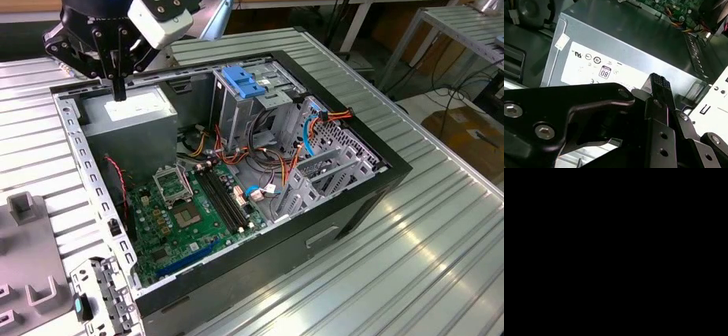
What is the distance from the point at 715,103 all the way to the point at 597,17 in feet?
0.434

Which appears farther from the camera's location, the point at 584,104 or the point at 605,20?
the point at 605,20

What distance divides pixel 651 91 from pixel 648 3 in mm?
203

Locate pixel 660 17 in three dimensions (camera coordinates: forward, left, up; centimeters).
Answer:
(31.9, -6.2, 9.1)

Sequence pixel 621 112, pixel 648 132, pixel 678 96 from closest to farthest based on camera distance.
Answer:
1. pixel 648 132
2. pixel 621 112
3. pixel 678 96

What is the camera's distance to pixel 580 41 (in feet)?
0.666

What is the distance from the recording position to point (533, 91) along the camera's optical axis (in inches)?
3.56

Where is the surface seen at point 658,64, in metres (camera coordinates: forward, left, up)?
(0.202, -0.037, 0.017)

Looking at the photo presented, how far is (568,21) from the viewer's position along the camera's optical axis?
19.6 cm

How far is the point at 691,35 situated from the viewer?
32.3 centimetres

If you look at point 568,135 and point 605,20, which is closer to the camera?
point 568,135

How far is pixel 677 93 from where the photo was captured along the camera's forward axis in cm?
21.2

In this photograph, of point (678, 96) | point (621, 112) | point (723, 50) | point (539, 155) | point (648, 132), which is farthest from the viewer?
point (723, 50)

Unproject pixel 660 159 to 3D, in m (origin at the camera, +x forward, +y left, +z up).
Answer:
(0.076, -0.015, -0.026)

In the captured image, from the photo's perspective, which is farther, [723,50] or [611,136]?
[723,50]

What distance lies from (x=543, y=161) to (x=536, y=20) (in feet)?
1.060

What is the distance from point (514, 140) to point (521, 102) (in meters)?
0.017

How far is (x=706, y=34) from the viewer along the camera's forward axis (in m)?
0.294

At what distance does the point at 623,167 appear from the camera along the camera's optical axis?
0.079 m

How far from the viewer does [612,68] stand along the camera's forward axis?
0.210 m

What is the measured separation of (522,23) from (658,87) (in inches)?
11.06

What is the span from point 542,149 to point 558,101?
0.025 meters

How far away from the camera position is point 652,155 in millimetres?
76
